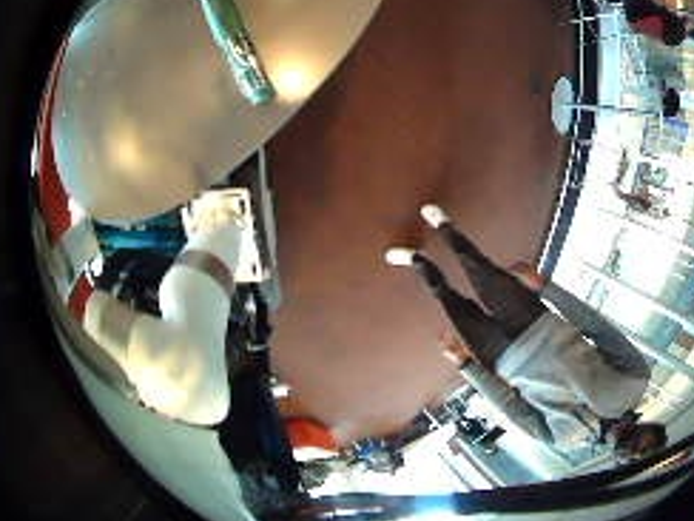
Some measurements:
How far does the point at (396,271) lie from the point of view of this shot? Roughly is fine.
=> It's about 151 cm away.
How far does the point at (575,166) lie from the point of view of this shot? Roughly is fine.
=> It's about 126 cm away.
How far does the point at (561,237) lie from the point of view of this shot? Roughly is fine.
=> It's about 174 cm away.
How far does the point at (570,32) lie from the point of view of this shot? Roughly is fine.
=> It's about 45 cm away.
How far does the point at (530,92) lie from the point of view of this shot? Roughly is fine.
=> It's about 88 cm away.
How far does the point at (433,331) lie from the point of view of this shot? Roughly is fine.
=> It's about 208 cm away.
